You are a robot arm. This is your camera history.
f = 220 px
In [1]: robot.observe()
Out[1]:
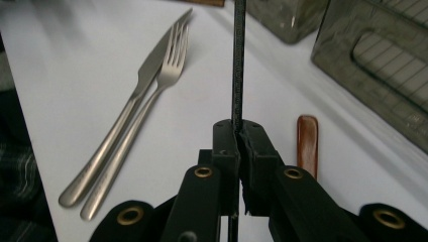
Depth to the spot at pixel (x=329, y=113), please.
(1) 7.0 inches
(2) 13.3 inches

(1)

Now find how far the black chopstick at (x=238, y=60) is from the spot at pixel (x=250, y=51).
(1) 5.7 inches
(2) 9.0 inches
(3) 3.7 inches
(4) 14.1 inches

(1)

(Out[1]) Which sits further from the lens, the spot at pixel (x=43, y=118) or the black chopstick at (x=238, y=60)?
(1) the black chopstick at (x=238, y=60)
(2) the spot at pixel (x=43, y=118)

(2)

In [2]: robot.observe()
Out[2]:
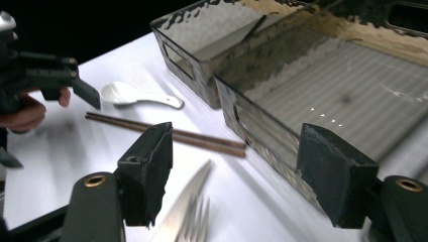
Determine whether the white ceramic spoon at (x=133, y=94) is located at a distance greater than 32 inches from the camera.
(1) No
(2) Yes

(1)

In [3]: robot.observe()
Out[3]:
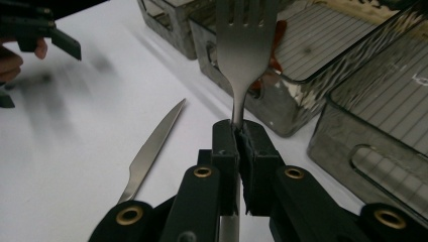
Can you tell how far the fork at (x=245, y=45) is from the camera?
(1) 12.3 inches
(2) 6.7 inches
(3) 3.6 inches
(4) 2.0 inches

(3)

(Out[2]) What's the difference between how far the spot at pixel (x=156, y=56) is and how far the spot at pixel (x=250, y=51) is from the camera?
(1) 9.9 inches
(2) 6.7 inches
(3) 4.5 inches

(2)

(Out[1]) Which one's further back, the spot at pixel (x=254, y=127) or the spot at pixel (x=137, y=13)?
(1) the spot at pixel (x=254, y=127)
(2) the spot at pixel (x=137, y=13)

(2)

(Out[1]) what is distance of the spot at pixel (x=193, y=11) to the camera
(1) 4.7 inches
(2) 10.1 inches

(2)

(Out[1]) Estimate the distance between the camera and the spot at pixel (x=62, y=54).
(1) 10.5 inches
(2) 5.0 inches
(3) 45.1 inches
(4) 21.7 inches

(1)

